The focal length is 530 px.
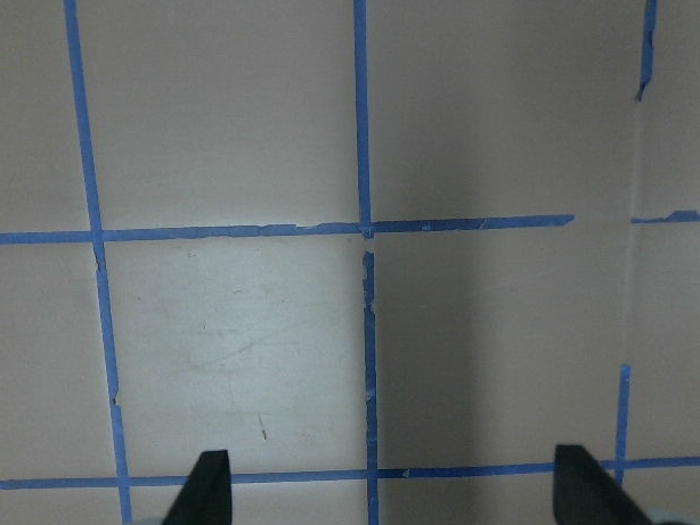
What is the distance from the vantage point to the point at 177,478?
509mm

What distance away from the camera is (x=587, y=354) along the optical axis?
0.496 m

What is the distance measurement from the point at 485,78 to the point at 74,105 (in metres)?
0.351

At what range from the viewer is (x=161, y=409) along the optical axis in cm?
49.7

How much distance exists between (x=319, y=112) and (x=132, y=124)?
0.528 feet

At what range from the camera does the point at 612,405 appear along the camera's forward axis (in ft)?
1.656

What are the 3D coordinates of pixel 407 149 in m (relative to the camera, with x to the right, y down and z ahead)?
(0.050, -0.098, 0.462)

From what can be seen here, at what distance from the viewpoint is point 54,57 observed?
445 mm

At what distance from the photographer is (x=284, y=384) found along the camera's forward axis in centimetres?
49.5

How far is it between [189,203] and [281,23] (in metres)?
0.171

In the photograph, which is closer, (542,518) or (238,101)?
(238,101)

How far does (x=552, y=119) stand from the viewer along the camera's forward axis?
1.511 ft

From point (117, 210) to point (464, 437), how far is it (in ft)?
1.258

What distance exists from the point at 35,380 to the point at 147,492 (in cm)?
15.0

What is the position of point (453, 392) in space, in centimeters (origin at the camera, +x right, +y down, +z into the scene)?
(9.8, 12.3, 49.9)

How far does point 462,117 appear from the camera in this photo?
1.506 ft

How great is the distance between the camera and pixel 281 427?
50.2 centimetres

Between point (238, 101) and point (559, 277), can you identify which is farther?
point (559, 277)

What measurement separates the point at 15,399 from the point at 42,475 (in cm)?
8.1

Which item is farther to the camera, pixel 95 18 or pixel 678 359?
pixel 678 359

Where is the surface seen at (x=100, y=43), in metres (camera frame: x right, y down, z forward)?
(-0.209, -0.184, 0.444)
